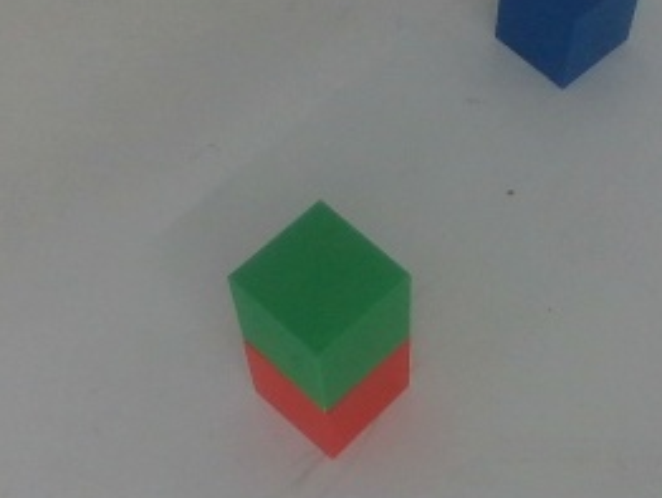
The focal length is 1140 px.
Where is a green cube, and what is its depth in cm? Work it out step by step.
Position in the image: (319, 286)
Edge pixels: (265, 245), (380, 360)
Apparent span = sqrt((380 - 265)**2 + (360 - 245)**2) = 163 px
Real span ~ 6.5 cm
Distance = focal length * real span / apparent span = 1140 * 6.5 / 163 = 45.5 cm
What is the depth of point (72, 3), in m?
0.681
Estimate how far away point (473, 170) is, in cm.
59.5
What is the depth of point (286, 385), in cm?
47.3
